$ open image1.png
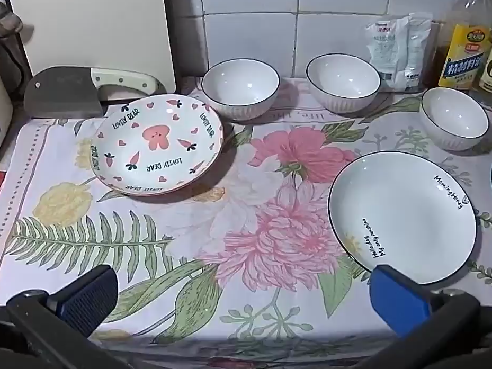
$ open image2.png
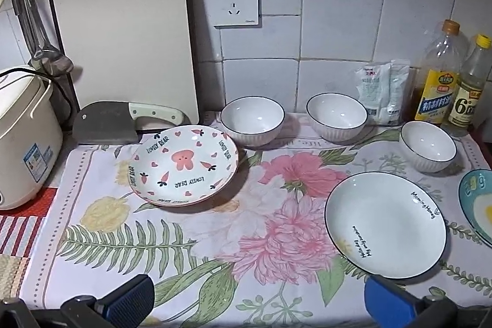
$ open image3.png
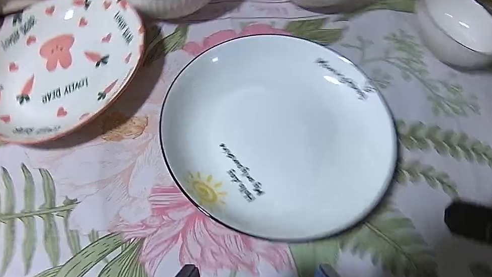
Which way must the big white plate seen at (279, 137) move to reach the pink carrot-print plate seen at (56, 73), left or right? left
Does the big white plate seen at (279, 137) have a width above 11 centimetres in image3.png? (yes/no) yes
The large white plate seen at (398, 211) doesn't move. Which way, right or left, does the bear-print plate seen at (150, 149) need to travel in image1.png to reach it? right
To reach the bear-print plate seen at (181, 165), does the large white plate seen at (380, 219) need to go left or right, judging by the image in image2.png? left
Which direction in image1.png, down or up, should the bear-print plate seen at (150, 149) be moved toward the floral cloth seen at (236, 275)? down
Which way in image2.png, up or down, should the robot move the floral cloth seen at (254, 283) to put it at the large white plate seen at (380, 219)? up
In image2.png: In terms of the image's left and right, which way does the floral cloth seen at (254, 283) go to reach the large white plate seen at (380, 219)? right
